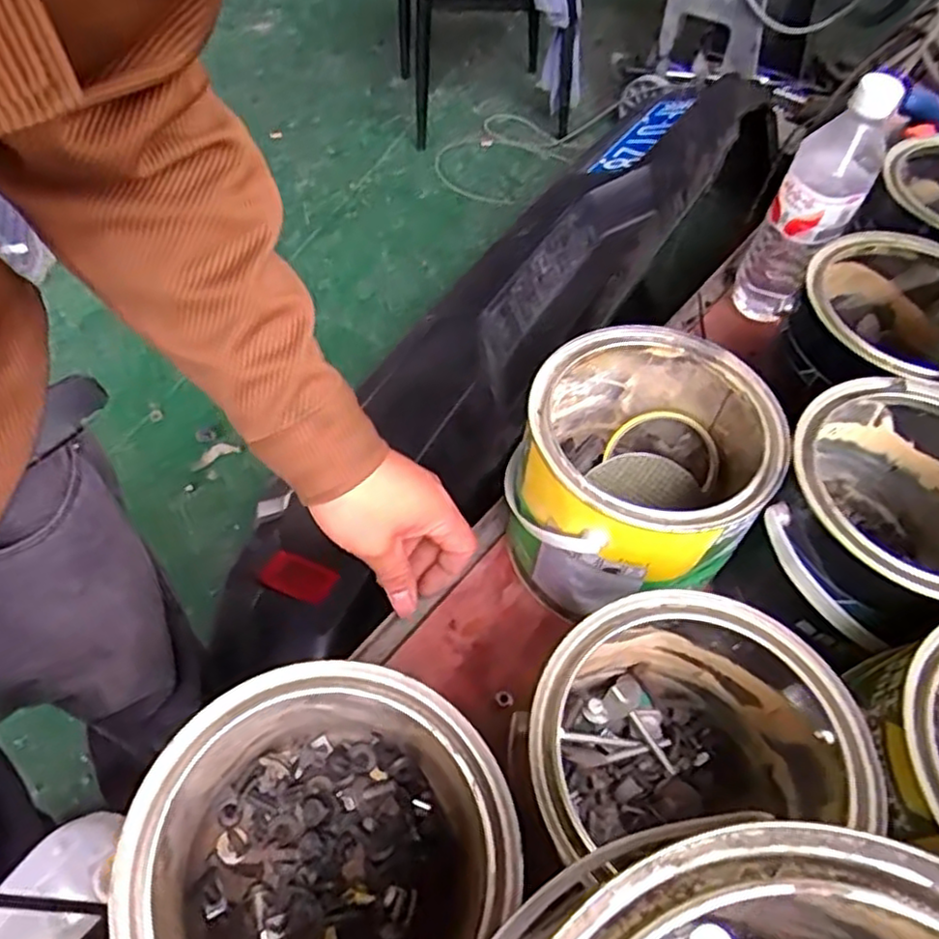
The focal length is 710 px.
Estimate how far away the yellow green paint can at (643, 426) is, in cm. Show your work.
Opposite edges: (593, 331), (593, 612)
True span ≈ 19.8 cm
Span in the image = 612 - 331 = 281 px
Depth = focal length * true span / span in the image = 710 * 19.8 / 281 = 50.0 cm
